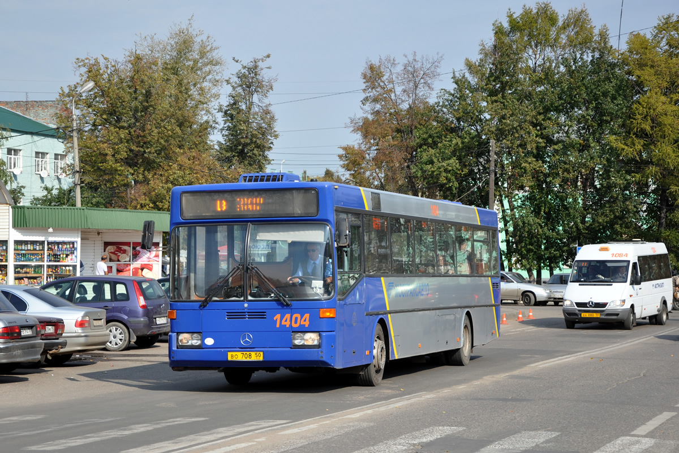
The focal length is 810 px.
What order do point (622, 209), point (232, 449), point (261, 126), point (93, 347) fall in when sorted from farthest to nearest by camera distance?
point (261, 126), point (622, 209), point (93, 347), point (232, 449)

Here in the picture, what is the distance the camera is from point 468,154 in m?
50.5

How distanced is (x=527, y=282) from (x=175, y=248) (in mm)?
34080

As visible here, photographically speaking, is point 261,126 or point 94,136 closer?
point 94,136

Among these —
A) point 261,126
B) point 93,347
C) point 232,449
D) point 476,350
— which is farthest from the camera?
point 261,126

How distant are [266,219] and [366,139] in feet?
142

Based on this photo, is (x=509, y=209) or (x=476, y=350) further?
(x=509, y=209)

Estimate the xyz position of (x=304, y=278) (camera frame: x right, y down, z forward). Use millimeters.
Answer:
(-477, 718, 11102)

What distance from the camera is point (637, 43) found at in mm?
47688

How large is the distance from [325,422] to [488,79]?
45125mm

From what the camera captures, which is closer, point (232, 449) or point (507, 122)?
point (232, 449)

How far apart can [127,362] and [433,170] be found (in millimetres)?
34830

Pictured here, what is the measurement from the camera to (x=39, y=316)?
14.9 meters

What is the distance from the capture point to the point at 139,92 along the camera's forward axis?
1923 inches

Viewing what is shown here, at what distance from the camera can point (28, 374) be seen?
14852 millimetres

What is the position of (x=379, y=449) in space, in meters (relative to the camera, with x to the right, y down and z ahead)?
(0.35, 1.97, 7.14)

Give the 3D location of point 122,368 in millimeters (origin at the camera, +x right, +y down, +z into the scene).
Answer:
(-4217, 2754, 15734)

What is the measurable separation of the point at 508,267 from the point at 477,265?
35137mm

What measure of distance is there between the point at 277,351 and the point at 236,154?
1969 inches

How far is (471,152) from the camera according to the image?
165 ft

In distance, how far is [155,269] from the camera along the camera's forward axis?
3744 centimetres

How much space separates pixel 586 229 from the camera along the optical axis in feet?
159

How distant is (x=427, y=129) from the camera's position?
51844 mm
